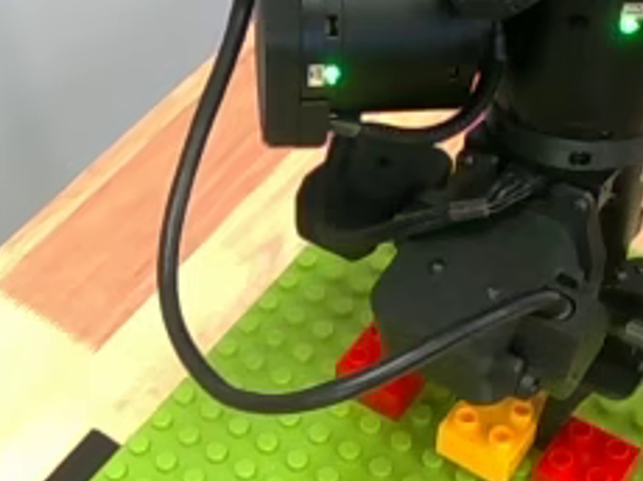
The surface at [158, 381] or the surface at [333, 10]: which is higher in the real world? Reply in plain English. The one that's higher is the surface at [333, 10].
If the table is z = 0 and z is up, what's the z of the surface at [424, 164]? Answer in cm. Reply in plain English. Relative to the table, the height of the surface at [424, 164] is 11.4 centimetres.
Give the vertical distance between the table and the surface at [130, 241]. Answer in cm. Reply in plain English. Measured up from the table, the surface at [130, 241] is at 0.0 centimetres.
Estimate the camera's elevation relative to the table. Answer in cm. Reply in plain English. The camera is 40.4 centimetres above the table.
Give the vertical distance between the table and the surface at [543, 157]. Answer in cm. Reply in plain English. The surface at [543, 157] is 16.3 centimetres above the table.
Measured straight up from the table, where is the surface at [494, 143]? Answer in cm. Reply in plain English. The surface at [494, 143] is 16.1 centimetres above the table.
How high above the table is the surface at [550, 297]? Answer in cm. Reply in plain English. The surface at [550, 297] is 14.7 centimetres above the table.
